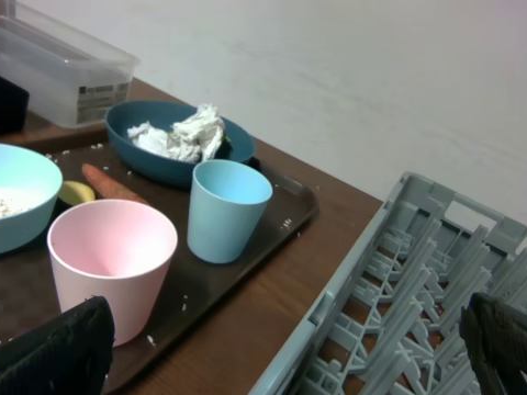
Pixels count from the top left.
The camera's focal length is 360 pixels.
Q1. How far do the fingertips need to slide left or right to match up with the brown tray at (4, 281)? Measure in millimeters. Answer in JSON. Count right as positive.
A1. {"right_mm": -209}

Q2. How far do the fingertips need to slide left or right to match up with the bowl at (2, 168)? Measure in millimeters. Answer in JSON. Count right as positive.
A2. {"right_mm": -260}

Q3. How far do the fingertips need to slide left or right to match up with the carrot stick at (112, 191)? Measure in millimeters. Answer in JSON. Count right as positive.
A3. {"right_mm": -175}

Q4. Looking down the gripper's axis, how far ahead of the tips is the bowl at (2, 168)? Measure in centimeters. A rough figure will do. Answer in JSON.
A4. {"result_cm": 24}

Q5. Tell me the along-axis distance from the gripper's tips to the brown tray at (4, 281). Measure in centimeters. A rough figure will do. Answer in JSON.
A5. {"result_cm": 14}

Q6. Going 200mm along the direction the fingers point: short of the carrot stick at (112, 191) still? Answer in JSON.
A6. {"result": true}

